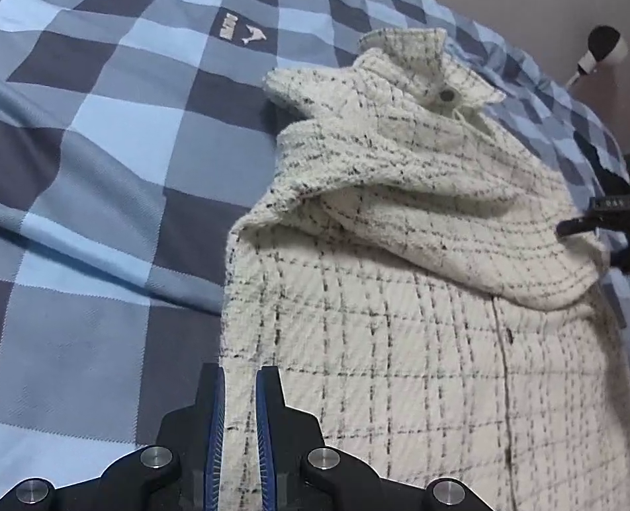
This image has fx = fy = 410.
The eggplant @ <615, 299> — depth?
eggplant not found
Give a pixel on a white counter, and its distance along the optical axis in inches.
no white counter in view
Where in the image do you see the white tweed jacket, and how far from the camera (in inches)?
<420, 313>, 11.1 inches
